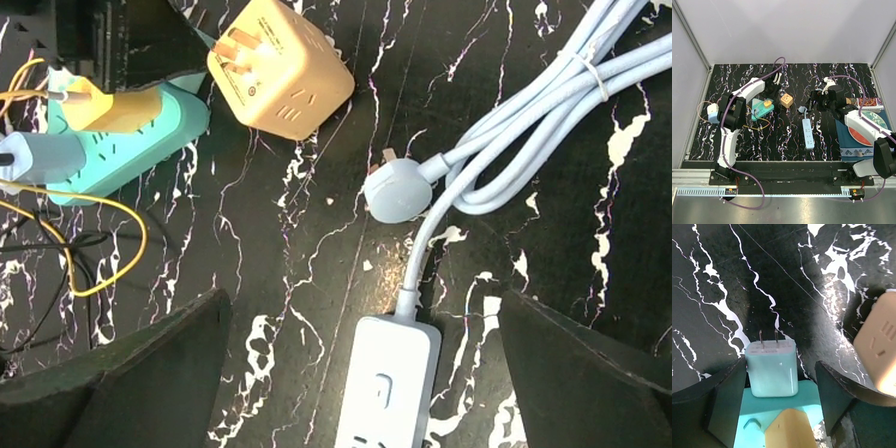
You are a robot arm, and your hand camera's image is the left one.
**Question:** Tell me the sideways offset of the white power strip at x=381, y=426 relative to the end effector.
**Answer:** Estimate: 0.9 cm right.

